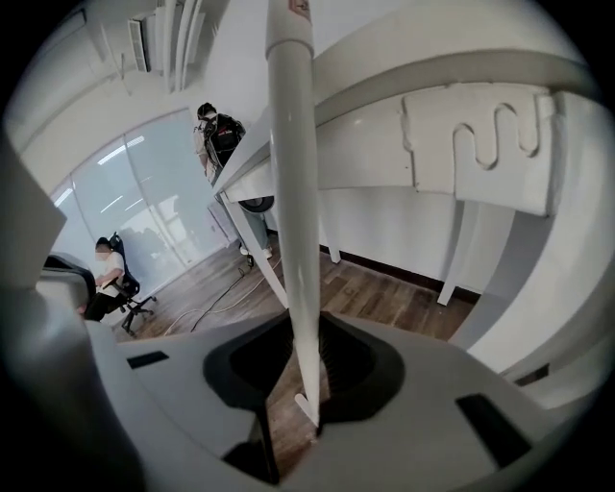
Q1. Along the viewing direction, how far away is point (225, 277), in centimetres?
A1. about 139.4 cm

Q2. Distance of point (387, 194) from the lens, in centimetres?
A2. about 59.2 cm

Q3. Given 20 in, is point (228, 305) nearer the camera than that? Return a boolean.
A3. false

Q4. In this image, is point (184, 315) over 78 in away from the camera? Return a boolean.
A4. false

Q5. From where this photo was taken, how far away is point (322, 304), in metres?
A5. about 0.826 m

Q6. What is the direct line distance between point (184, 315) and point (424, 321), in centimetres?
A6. about 179.0 cm

